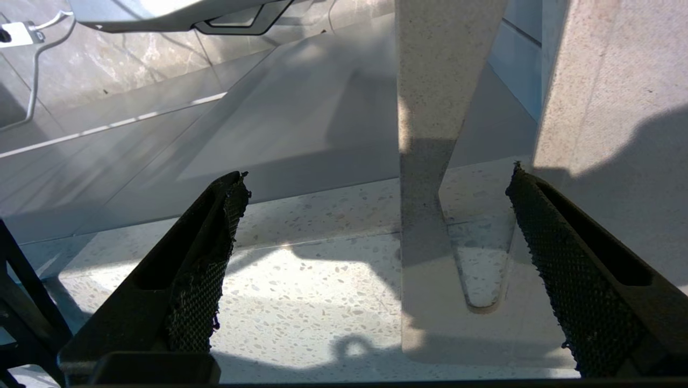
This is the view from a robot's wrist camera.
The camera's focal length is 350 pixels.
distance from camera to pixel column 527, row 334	18.0 cm.
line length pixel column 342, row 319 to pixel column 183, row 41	83.4 cm.
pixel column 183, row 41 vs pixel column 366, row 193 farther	Pixel column 183, row 41.
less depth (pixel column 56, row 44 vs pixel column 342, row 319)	Pixel column 342, row 319.
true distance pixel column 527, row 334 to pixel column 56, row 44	107.7 cm.
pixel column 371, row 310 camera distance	19.3 cm.
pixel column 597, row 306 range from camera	7.3 cm.
